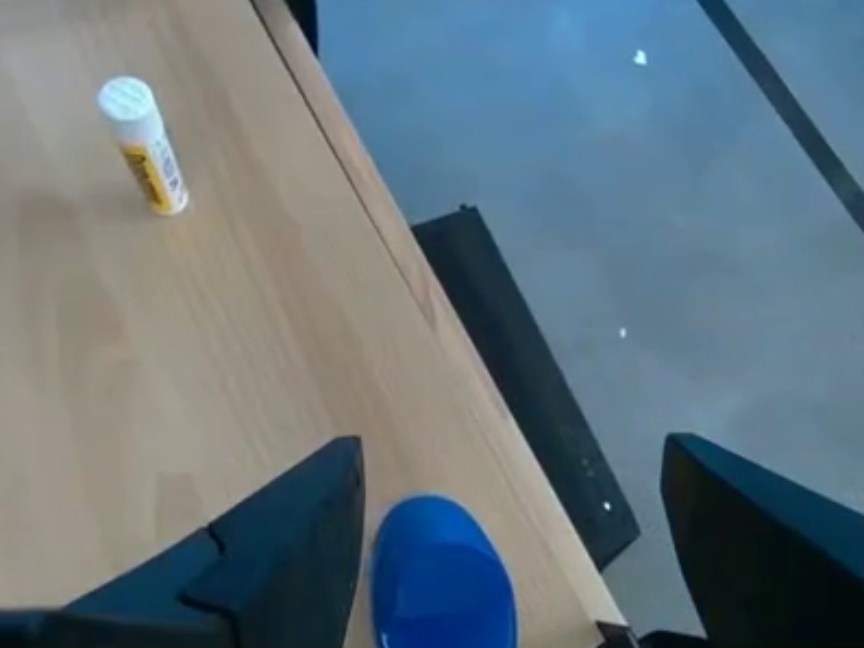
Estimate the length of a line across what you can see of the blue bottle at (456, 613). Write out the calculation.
Physical size ~ 4.0 cm
Edge pixels: (373, 613), (516, 613)
Size in the image = 516 - 373 = 143 px
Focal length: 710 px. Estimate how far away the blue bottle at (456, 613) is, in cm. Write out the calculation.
Distance from the camera = focal length * physical size / size in the image = 710 * 4.0 / 143 = 19.9 cm
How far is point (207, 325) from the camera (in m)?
0.297
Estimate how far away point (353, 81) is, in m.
1.492
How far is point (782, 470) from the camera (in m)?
1.385
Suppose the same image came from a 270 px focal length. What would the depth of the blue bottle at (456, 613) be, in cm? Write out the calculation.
Distance from the camera = focal length * physical size / size in the image = 270 * 4.0 / 143 = 7.6 cm
